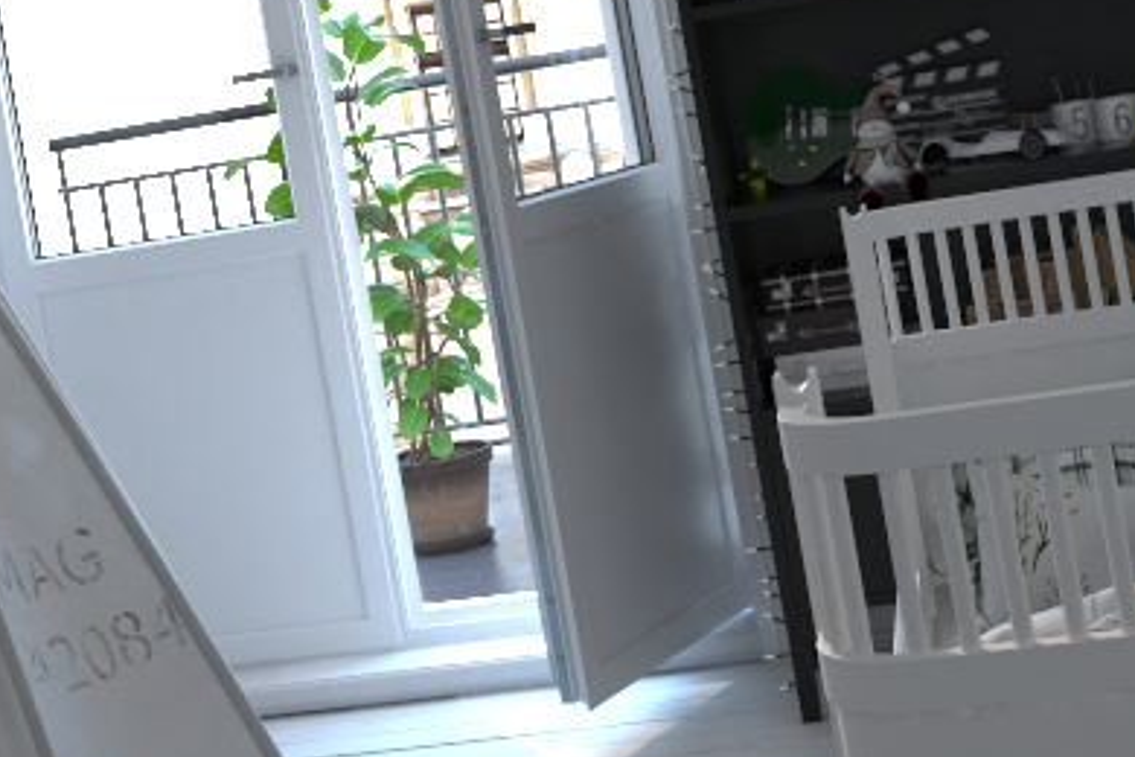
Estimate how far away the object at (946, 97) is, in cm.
400.1
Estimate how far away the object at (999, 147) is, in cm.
384.1
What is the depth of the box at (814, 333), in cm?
397.6
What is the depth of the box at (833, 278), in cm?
397.3
